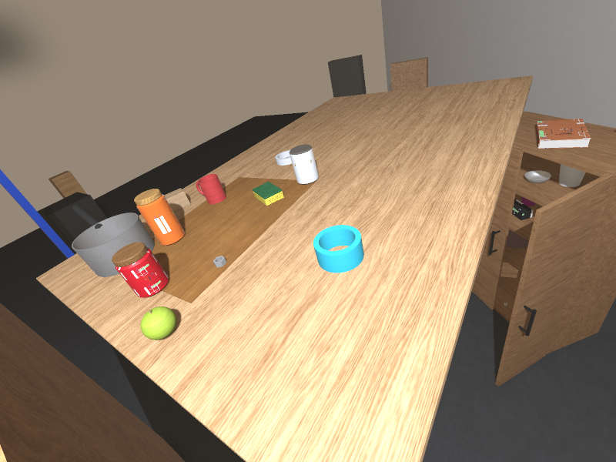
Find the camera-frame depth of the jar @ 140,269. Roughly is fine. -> 25 inches
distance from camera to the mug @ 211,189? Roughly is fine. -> 38 inches
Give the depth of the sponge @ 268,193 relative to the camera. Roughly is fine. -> 36 inches
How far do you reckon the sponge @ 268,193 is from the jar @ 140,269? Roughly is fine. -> 16 inches
